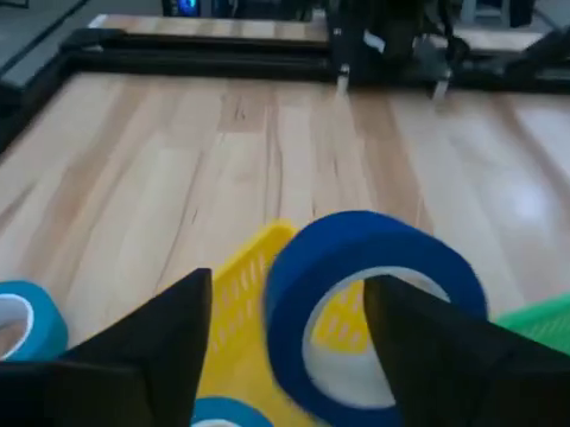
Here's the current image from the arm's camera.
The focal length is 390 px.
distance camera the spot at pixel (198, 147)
33.9 cm
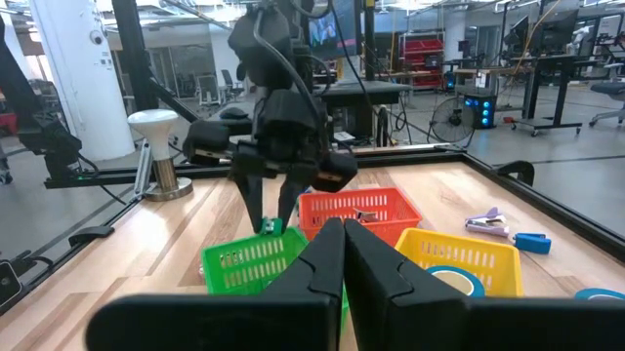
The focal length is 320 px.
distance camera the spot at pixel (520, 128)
386.9 cm
